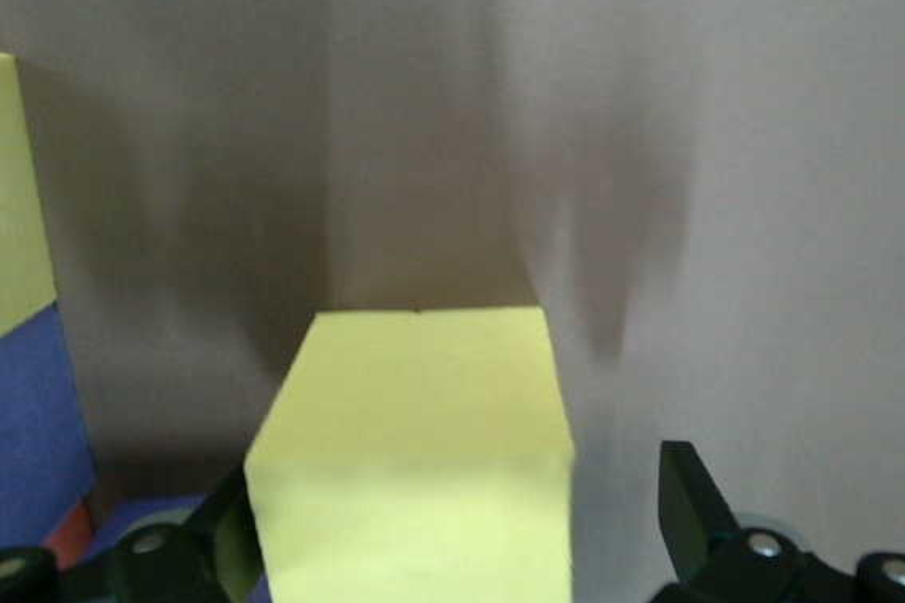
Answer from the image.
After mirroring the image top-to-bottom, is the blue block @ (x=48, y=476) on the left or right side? left
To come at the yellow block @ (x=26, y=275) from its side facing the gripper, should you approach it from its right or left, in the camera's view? right
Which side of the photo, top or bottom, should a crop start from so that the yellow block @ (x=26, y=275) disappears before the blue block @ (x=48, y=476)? top
